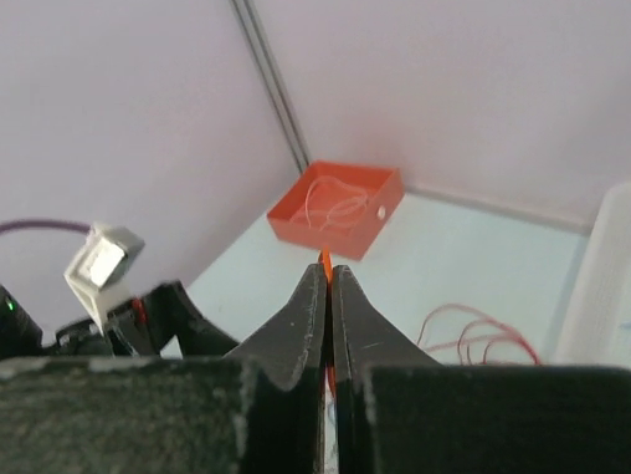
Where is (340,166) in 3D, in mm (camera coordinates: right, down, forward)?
(52, -143, 972)

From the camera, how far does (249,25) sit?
0.91m

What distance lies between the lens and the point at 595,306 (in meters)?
0.57

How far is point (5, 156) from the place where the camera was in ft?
2.27

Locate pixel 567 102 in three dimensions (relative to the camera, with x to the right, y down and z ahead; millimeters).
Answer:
(341, -182, 635)

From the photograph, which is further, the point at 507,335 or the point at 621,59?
the point at 507,335

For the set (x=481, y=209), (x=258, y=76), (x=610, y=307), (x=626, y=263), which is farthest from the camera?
(x=258, y=76)

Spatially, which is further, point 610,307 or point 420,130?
point 420,130

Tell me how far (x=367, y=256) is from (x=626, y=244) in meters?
0.39

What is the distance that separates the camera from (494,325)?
66.8 centimetres

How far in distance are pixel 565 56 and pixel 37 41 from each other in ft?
2.35

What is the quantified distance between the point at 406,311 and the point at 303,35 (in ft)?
1.69

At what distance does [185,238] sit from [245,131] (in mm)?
246

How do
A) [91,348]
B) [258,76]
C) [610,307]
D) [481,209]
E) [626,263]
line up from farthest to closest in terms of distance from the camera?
[258,76]
[481,209]
[626,263]
[610,307]
[91,348]

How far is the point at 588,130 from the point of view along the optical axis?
2.109ft

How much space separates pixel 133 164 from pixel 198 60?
220 millimetres

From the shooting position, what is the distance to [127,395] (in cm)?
3.3

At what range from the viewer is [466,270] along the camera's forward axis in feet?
2.47

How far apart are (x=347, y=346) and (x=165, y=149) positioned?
2.787ft

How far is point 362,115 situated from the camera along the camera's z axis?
0.90 meters

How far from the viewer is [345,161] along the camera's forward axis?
1.03 m

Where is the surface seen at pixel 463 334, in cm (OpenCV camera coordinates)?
(20.7, 13.5, 67.4)

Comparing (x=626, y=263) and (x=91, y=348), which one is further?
(x=626, y=263)
